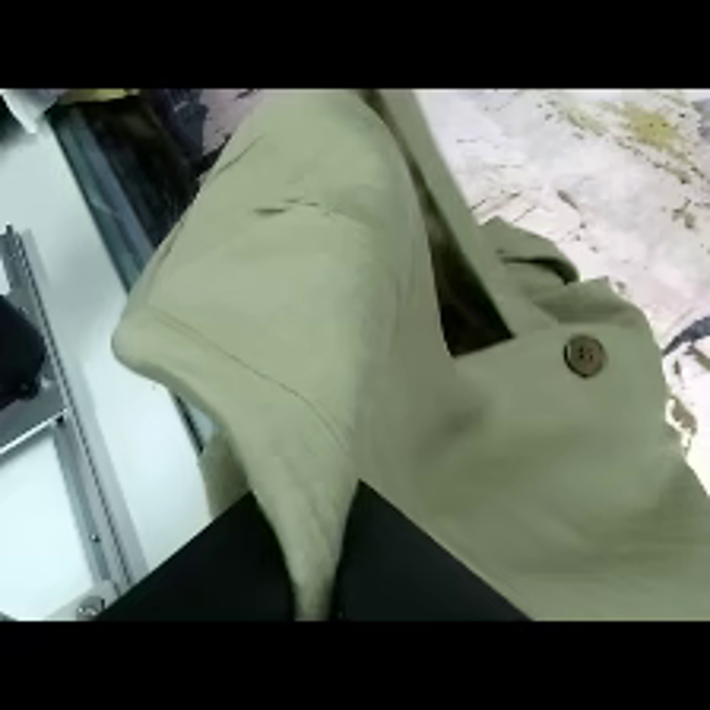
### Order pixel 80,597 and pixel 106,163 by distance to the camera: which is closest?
pixel 80,597

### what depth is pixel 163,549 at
~506 millimeters

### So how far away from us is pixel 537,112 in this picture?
~633 millimeters

